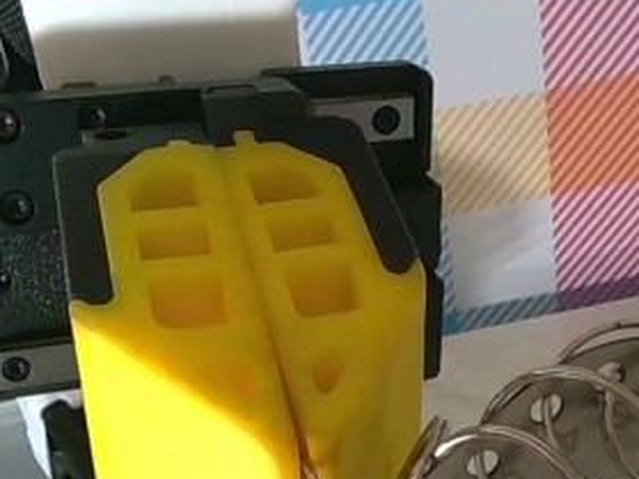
[request] Which one is deeper in the image, the surface at <553, 195> or the surface at <305, 267>? Reply in plain English.
[reply] the surface at <553, 195>
[request] Would you say the surface at <85, 193> sits under 8.2 centimeters away from the camera?
[reply] No.
[request] Tell me whether the surface at <30, 294> is closer to the camera than the surface at <143, 420>.
[reply] No.
[request] So how far away from us is the surface at <546, 303> in this picture? Reply in plain English.
[reply] Its depth is about 76.9 centimeters.
[request] Give the 3D distance separating the surface at <546, 303> and the surface at <143, 420>. Reply in plain English.
[reply] Just about 69.3 centimeters.
[request] depth from camera for the surface at <223, 434>
Reply in plain English.
[reply] The camera is 10.5 centimeters from the surface at <223, 434>.
[request] Measure how far the surface at <553, 195> and the surface at <30, 294> are from each other. Reply in plain English.
[reply] Roughly 61.6 centimeters.
